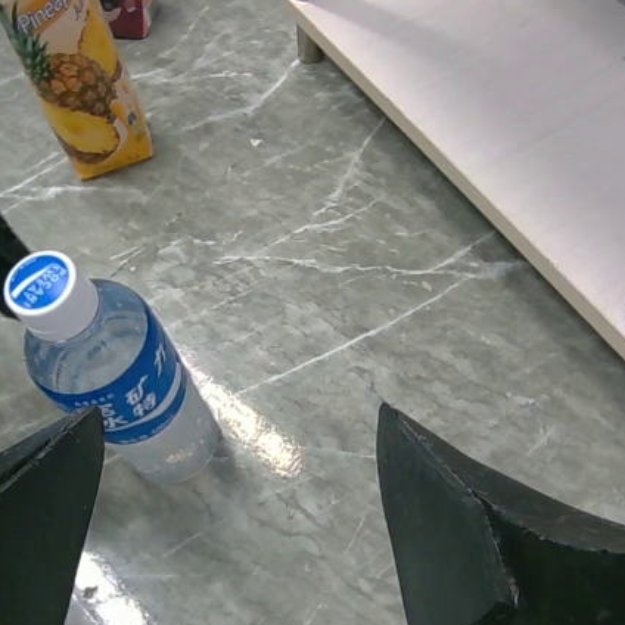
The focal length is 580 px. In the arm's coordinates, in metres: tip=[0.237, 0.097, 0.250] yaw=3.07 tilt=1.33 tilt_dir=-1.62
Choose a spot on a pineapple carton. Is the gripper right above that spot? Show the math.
Pineapple carton: pixel (61, 37)
Going straight down, the gripper lands at: (300, 545)
Error right in the image: about -0.145 m
Error up in the image: about 0.317 m
Image right, in the arm's axes = (cos(yaw), sin(yaw)) = (cos(3.07), sin(3.07)) = (-0.997, 0.072)
Image up, in the arm's axes = (-sin(yaw), cos(yaw)) = (-0.072, -0.997)
Move = error right * image right + error up * image up = -0.145 * (-0.997, 0.072) + 0.317 * (-0.072, -0.997) = (0.122, -0.326) m
New position = tip + move = (0.237, 0.097) + (0.122, -0.326) = (0.359, -0.229) m
Length of the move = sqrt(0.122^2 + (-0.326)^2) = 0.348 m
Lined up (within 0.02 m)? 0.348 >= 0.02, so no
